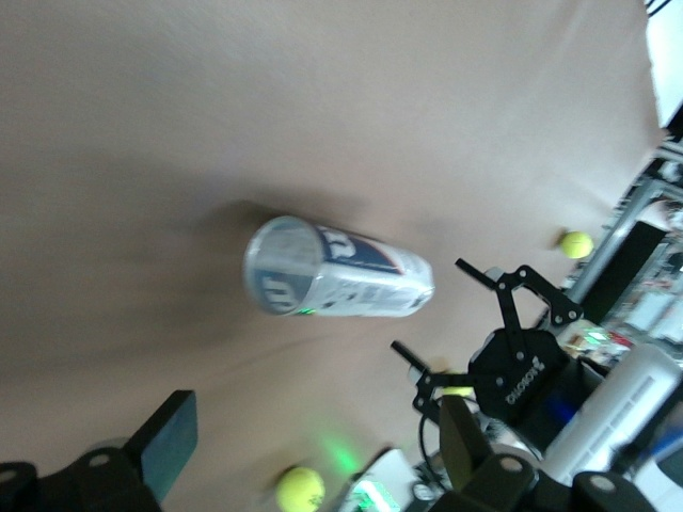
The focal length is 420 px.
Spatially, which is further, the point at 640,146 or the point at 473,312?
the point at 640,146

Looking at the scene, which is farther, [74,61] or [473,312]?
[473,312]

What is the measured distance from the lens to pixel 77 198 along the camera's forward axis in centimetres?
22.3

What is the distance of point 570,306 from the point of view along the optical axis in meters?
0.386

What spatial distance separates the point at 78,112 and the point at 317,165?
0.169 meters

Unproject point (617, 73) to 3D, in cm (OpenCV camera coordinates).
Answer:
(45.3, -31.2, 68.1)

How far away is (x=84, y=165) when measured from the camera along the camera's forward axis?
0.712ft

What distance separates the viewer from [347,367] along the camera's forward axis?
1.866 feet

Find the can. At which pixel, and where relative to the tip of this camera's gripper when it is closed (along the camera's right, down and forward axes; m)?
(338, 271), offset (0.006, -0.055, 0.129)

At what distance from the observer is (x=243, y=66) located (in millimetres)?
248

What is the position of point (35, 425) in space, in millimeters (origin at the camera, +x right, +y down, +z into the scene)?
(-211, 112, 279)

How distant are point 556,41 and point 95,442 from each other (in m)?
0.627

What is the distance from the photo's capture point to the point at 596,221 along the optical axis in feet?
4.008

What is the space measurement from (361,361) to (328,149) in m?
0.347

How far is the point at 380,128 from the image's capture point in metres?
0.359

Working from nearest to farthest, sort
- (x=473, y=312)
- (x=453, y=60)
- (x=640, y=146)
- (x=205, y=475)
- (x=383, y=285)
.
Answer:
(x=383, y=285) → (x=453, y=60) → (x=205, y=475) → (x=473, y=312) → (x=640, y=146)

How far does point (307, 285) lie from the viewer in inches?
10.97

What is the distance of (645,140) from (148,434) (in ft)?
4.393
